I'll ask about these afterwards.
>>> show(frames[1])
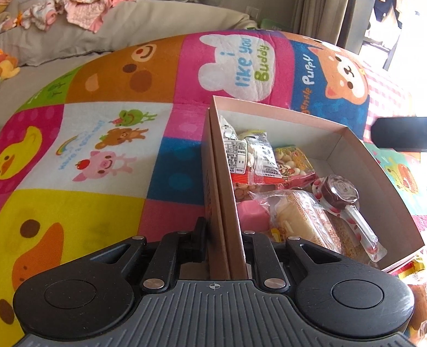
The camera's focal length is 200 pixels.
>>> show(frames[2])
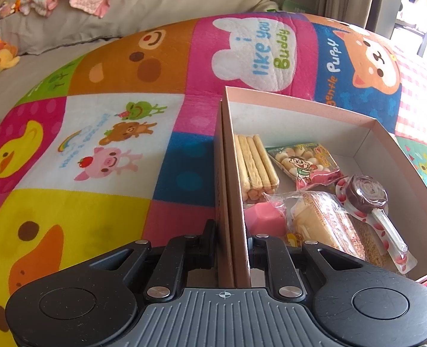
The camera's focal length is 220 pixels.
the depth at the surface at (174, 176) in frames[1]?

Approx. 0.201 meters

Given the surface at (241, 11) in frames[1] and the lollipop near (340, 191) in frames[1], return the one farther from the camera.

The surface at (241, 11) in frames[1]

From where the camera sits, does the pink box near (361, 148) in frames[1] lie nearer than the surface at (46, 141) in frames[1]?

Yes

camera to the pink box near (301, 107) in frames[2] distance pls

Approx. 0.212 meters

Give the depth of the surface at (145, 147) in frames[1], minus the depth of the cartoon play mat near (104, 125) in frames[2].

-0.045 meters

